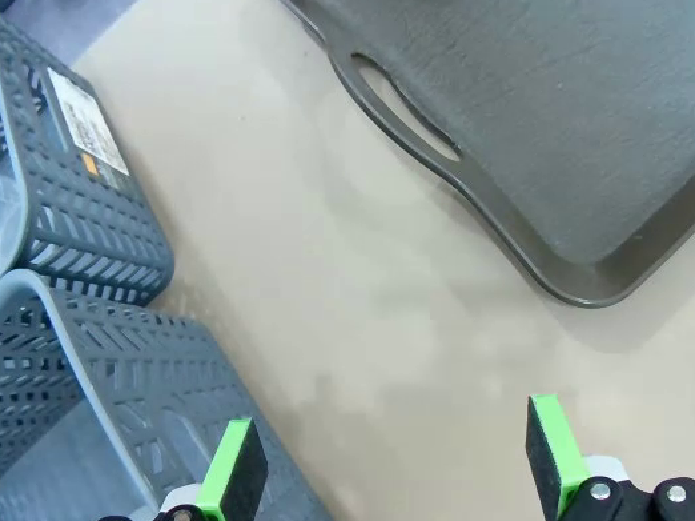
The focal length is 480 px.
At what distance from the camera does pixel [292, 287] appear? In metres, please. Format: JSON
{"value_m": 0.262}
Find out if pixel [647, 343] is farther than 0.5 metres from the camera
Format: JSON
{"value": false}
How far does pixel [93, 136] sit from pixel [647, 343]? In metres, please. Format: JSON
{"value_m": 0.338}
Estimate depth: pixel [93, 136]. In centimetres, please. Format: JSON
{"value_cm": 26.6}
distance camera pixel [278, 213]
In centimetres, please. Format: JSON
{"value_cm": 27.0}
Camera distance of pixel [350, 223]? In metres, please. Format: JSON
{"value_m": 0.259}
